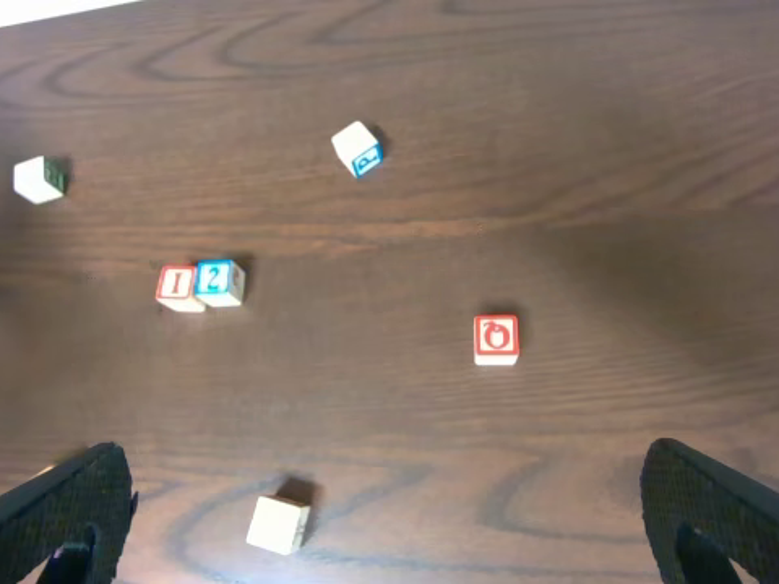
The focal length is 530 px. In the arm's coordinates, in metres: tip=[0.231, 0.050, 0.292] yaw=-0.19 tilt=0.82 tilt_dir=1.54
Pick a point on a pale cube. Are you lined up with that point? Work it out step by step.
Pale cube: pixel (359, 151)
Going straight down, the gripper lands at: (451, 495)
Error right in the image ≈ -0.065 m
Error up in the image ≈ 0.274 m
Image right, in the arm's axes = (cos(yaw), sin(yaw)) = (cos(-0.19), sin(-0.19)) = (0.982, -0.189)
Image up, in the arm's axes = (-sin(yaw), cos(yaw)) = (0.189, 0.982)
Move = error right × image right + error up × image up = -0.065 × (0.982, -0.189) + 0.274 × (0.189, 0.982) = (-0.012, 0.281) m
New position = tip + move = (0.231, 0.050) + (-0.012, 0.281) = (0.219, 0.331) m
Distance to move = √((-0.012)² + 0.281²) = 0.281 m
Lined up (within 0.02 m)? 0.281 ≥ 0.02, so no
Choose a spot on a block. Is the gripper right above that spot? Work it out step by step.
Block: pixel (279, 516)
Going straight down, the gripper lands at: (451, 495)
Error right in the image ≈ -0.115 m
Error up in the image ≈ -0.014 m
Image right, in the arm's axes = (cos(yaw), sin(yaw)) = (cos(-0.19), sin(-0.19)) = (0.982, -0.189)
Image up, in the arm's axes = (-sin(yaw), cos(yaw)) = (0.189, 0.982)
Move = error right × image right + error up × image up = -0.115 × (0.982, -0.189) + (-0.014) × (0.189, 0.982) = (-0.116, 0.008) m
New position = tip + move = (0.231, 0.050) + (-0.116, 0.008) = (0.115, 0.058) m
Distance to move = √((-0.116)² + 0.008²) = 0.116 m
Lined up (within 0.02 m)? 0.116 ≥ 0.02, so no
